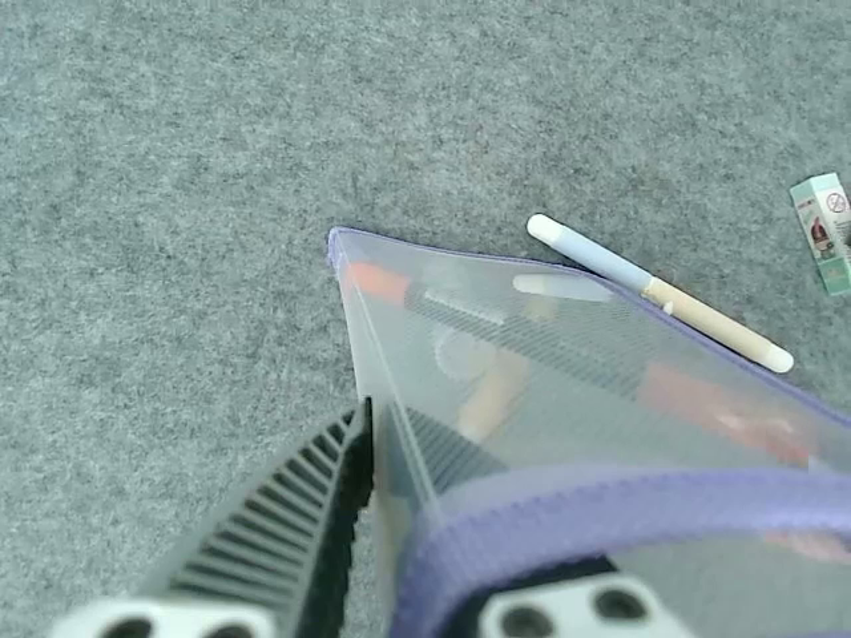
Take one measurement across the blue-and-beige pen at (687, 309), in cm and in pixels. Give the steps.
Actual span: about 14.1 cm
Edge pixels: (528, 220), (791, 367)
Span in pixels = sqrt((791 - 528)^2 + (367 - 220)^2) = 301 px
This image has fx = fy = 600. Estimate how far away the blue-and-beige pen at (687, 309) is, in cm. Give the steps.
Distance = focal length * actual span / span in pixels = 600 * 14.1 / 301 = 28.1 cm
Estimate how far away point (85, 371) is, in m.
0.255
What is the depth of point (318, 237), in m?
0.277
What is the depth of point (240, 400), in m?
0.260
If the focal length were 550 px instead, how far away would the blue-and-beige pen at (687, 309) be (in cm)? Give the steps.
Distance = focal length * actual span / span in pixels = 550 * 14.1 / 301 = 25.8 cm
